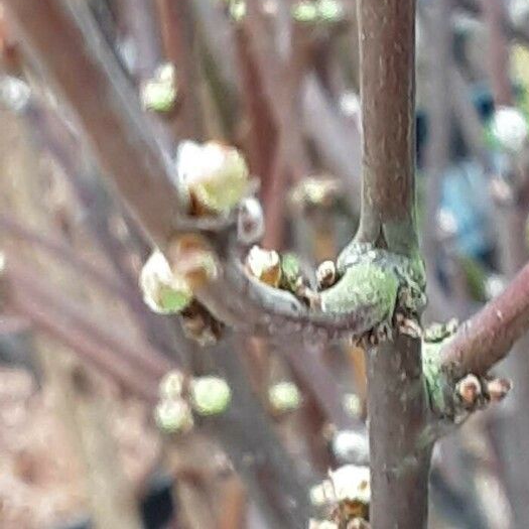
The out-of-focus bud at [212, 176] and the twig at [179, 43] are 9.0cm apart.
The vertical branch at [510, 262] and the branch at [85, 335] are 6.1cm apart.
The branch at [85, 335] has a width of 0.5cm.
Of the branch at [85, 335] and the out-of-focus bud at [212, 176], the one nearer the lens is the out-of-focus bud.
